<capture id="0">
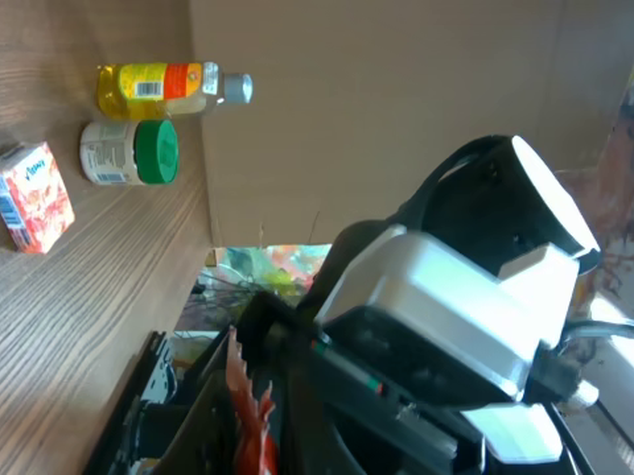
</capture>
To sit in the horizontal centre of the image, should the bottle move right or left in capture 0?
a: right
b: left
a

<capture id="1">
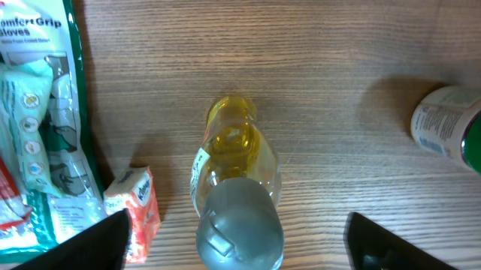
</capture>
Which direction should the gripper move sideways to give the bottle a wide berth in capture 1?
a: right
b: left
b

